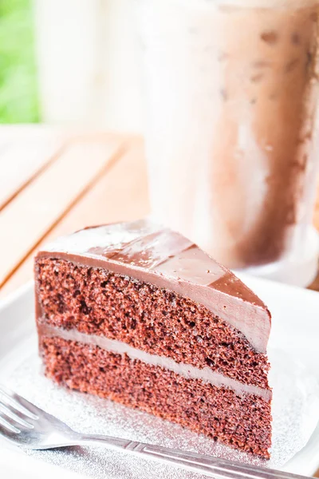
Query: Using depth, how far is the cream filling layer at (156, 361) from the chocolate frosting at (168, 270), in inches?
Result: That's roughly 1.6 in.
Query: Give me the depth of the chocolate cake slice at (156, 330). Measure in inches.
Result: I'd say 14.3 in.
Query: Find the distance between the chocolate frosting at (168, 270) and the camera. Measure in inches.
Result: Maybe 13.9 in.
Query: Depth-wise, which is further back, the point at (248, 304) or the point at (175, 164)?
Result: The more distant is the point at (175, 164).
